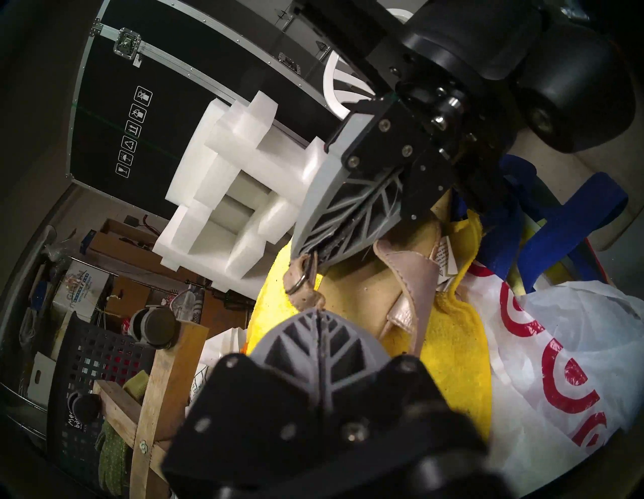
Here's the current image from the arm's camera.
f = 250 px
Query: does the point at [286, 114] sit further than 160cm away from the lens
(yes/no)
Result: No.
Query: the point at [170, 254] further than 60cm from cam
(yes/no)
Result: Yes.
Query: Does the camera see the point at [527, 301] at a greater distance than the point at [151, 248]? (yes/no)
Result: No.
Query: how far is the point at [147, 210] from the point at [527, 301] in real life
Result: About 160.9cm.
